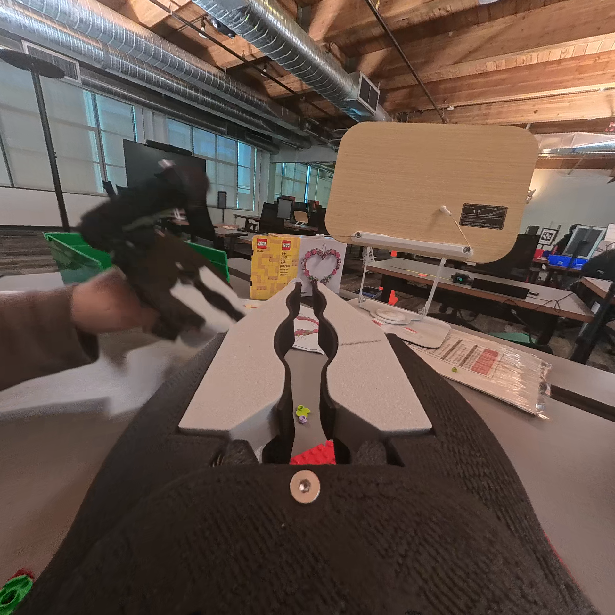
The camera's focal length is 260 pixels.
Point (60,419) is at a depth of 23.1 centimeters.
The estimated depth of point (518,34) from the camera is 306.9 centimeters.
Relative to the camera, point (375,320) sits at a depth of 52.9 centimeters.
The estimated depth of point (583,444) from the camera is 27.5 centimeters.
Depth comparison of point (14,419) and point (542,383): the farther is point (542,383).
Going straight from point (375,320) to point (14,419) covers 50.4 centimeters.
